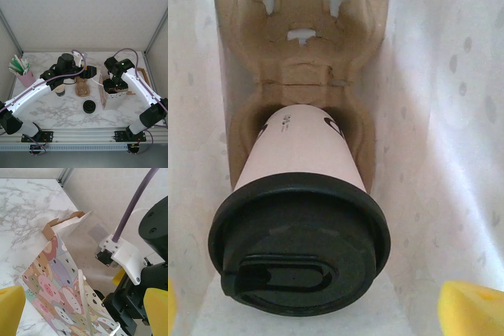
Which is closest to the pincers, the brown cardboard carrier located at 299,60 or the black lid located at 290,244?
black lid
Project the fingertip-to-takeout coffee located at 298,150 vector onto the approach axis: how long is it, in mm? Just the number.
80
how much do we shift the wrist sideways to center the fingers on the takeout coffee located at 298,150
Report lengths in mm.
5 left
